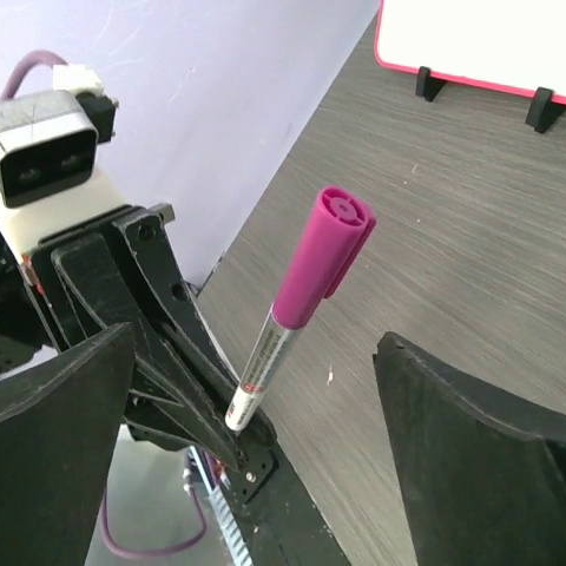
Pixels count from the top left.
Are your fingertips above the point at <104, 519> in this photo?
yes
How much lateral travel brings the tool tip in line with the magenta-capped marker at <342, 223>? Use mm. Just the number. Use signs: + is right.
+20
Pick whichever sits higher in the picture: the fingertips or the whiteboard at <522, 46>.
the whiteboard at <522, 46>
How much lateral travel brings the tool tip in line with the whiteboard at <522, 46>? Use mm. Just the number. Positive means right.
+226
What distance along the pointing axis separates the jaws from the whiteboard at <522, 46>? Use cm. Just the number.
32.6
